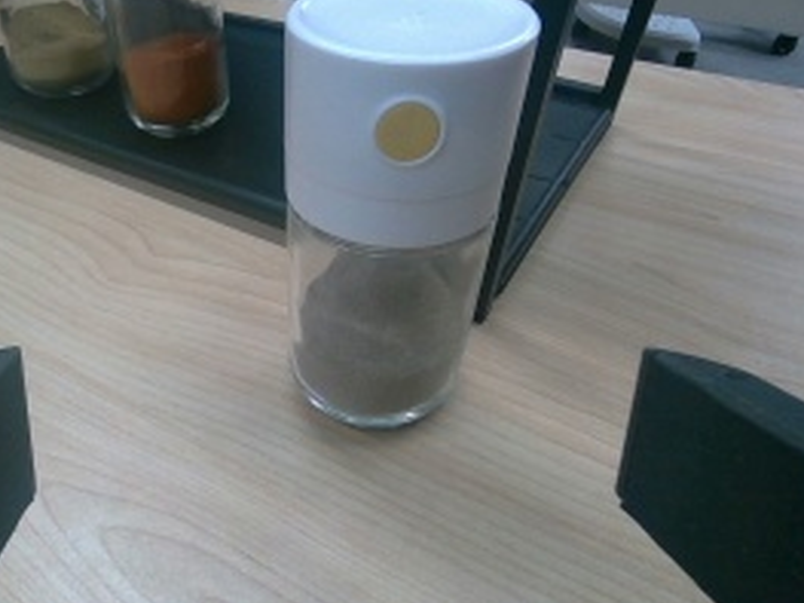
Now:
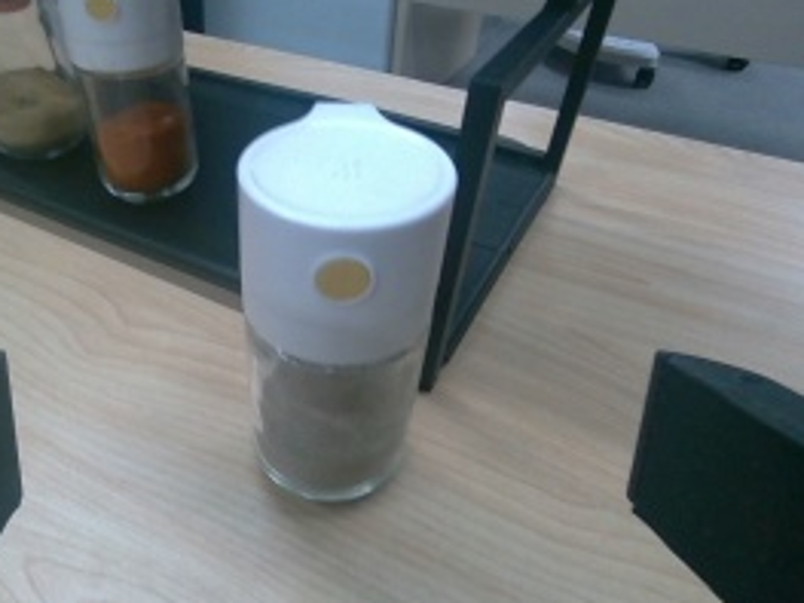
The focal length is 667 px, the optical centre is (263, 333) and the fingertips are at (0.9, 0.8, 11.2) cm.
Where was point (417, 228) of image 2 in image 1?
[496, 67]
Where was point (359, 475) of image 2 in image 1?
[408, 398]
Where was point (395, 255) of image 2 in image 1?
[469, 104]
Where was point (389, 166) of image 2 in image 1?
[460, 13]
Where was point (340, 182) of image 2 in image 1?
[406, 25]
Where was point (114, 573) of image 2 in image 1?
[138, 499]
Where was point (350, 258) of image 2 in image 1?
[418, 103]
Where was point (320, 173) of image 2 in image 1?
[381, 18]
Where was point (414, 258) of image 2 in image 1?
[489, 112]
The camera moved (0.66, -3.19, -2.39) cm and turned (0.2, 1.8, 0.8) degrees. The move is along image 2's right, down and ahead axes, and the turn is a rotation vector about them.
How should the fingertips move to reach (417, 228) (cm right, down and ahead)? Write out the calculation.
In image 1: (496, 67)
Lens distortion: small
Corrected for the turn = (496, 67) rotated by (-0.2, -1.8, -0.8) degrees = (469, 69)
Shift in y = 69 - 228 = -159 px
Pixels from centre = 69 - 333 = -264 px
Depth = (focal length * move down - pixels from centre * move ahead) / shift = (667 * (-3.19) - (-264) * (-2.39)) / (-159) = (-2127.73 - 630.96) / (-159) = -2758.69 / (-159) = 17.4 cm
Right of the camera = (x - centre x) * depth / focal length = (417 - 263) * 17.4 / 667 = 4.0 cm
Down from the camera = (y - centre y) * depth / focal length = (228 - 333) * 17.4 / 667 = -2.7 cm
From the fingertips = (right, down, depth) - fingertips = (4.0, -2.7, 17.4) - (0.9, 0.8, 11.2) = (3.1, -3.5, 6.2) cm
Between the fingers? no
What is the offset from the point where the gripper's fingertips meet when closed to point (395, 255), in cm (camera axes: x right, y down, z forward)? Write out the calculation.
In image 1: (469, 104)
Lens distortion: small
Corrected for the turn = (469, 104) rotated by (-0.2, -1.8, -0.8) degrees = (443, 106)
Shift in y = 106 - 255 = -149 px
Pixels from centre = 106 - 333 = -227 px
Depth = (focal length * move down - pixels from centre * move ahead) / shift = (667 * (-3.19) - (-227) * (-2.39)) / (-149) = (-2127.73 - 542.53) / (-149) = -2670.26 / (-149) = 17.9 cm
Right of the camera = (x - centre x) * depth / focal length = (395 - 263) * 17.9 / 667 = 3.5 cm
Down from the camera = (y - centre y) * depth / focal length = (255 - 333) * 17.9 / 667 = -2.1 cm
From the fingertips = (right, down, depth) - fingertips = (3.5, -2.1, 17.9) - (0.9, 0.8, 11.2) = (2.6, -2.9, 6.7) cm
Between the fingers? no
